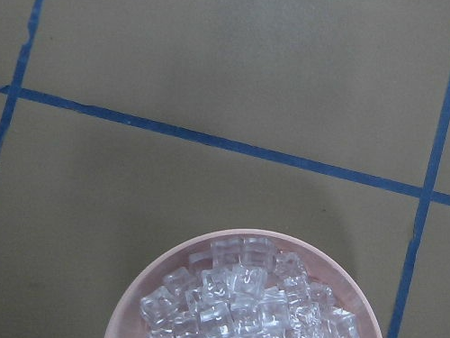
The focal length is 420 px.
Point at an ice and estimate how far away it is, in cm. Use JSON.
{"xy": [158, 305], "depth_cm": 34.1}
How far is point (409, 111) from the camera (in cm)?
39.8
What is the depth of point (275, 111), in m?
0.397
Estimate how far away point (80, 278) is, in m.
0.390
